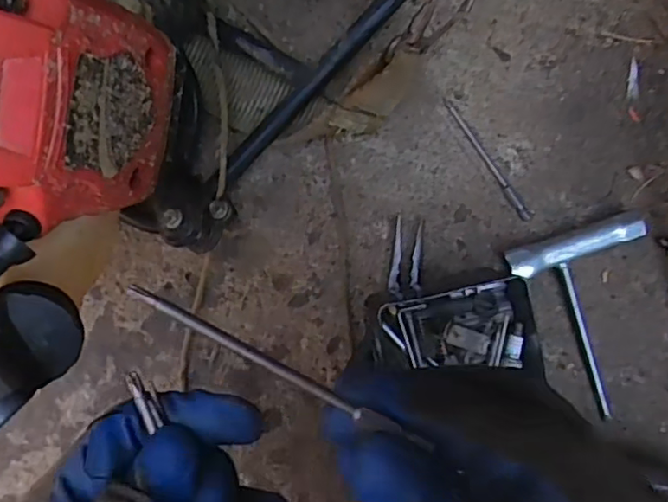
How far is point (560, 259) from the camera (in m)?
0.400
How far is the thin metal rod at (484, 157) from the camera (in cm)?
41.9
